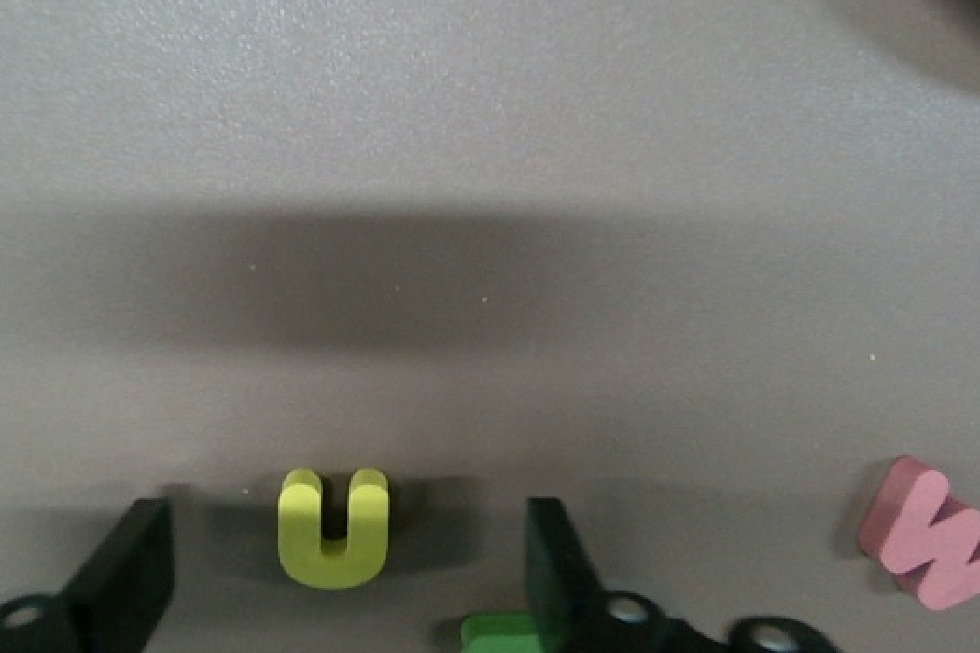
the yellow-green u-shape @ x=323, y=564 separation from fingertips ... 1.3 cm
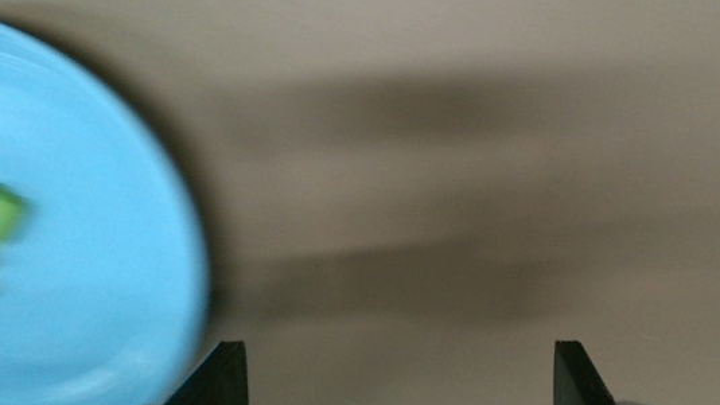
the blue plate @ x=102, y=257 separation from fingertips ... 14.3 cm
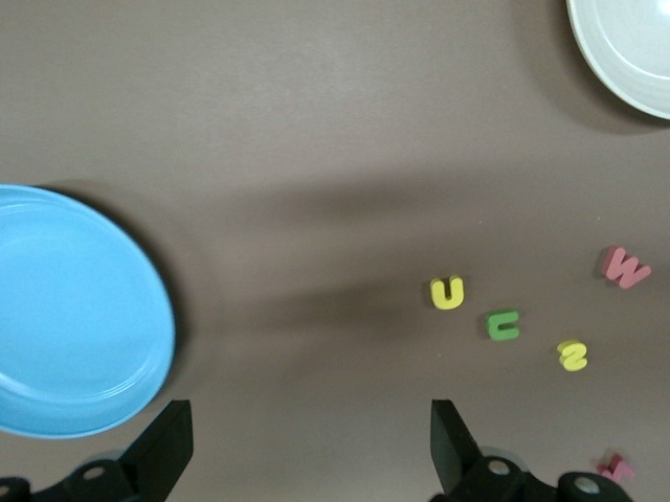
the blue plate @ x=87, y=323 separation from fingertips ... 23.2 cm
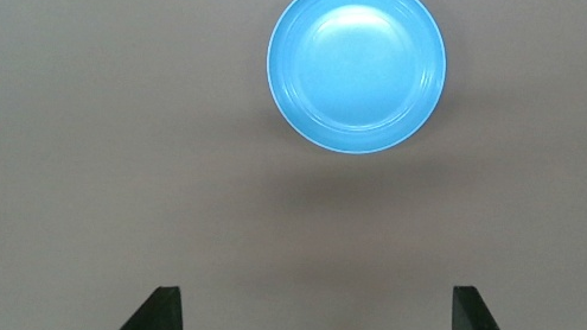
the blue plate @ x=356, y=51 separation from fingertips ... 38.6 cm
